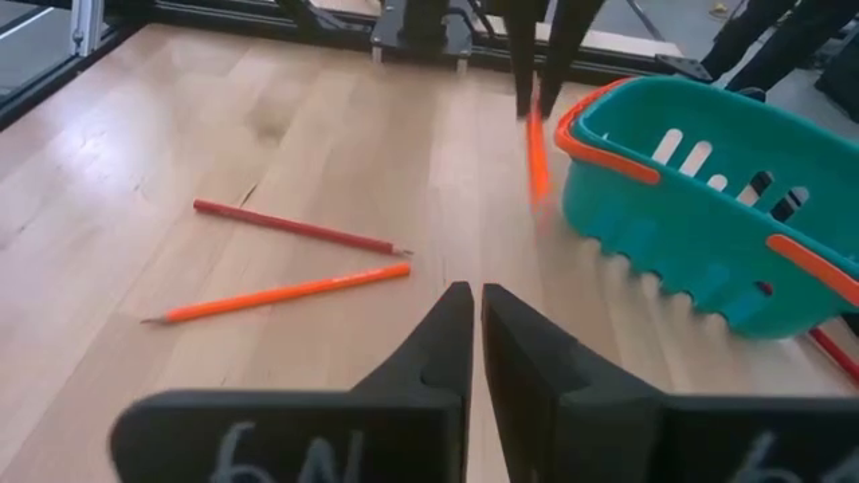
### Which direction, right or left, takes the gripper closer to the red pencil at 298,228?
Left

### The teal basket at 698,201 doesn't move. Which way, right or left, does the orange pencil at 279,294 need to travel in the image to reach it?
Right

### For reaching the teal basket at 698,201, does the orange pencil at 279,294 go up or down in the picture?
Up

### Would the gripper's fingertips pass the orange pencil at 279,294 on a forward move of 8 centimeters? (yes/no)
No

